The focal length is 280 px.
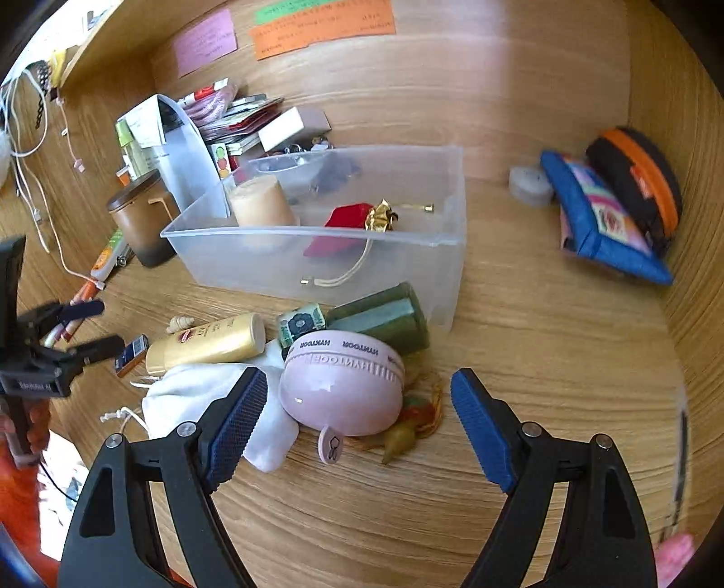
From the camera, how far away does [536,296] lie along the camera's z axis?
195 millimetres

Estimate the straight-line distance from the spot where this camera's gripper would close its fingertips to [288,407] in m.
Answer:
0.037

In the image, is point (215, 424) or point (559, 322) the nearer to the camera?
point (215, 424)

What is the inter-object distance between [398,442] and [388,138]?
36.6cm

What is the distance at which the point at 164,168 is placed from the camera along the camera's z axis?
0.332 metres

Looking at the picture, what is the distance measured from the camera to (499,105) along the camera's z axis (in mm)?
253

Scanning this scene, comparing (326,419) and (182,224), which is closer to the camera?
(326,419)

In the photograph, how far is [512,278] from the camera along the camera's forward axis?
0.691ft

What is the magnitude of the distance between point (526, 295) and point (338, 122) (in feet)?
1.096

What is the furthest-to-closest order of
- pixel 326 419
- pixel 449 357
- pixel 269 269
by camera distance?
pixel 269 269 > pixel 449 357 > pixel 326 419

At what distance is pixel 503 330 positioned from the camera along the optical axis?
0.179m

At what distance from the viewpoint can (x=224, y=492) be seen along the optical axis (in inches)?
4.98

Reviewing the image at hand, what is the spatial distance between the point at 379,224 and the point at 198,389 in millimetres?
181

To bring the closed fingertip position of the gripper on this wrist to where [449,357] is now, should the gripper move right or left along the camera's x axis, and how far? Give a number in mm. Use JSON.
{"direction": "right", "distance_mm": 59}

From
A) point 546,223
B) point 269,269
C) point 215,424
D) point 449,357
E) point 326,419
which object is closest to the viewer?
point 215,424

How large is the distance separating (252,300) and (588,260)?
0.332 metres

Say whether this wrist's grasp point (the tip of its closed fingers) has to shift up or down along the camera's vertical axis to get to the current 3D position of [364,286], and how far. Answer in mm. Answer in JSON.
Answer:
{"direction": "up", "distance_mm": 46}

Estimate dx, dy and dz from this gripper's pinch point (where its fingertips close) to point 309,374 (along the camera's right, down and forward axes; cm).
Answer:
(-2.2, -0.5, -1.4)

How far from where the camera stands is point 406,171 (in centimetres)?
26.2

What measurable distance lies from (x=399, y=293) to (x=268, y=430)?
100mm

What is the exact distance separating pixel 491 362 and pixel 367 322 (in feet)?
0.292

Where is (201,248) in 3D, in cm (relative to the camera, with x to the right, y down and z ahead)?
(-13.3, -4.4, 20.8)

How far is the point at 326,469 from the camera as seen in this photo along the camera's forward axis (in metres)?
0.136

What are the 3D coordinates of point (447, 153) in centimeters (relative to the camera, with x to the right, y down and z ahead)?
(8.7, -14.3, 23.3)

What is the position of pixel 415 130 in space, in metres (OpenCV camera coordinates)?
(0.078, -0.229, 0.320)

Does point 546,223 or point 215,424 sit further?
point 546,223

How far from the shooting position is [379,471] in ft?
0.431
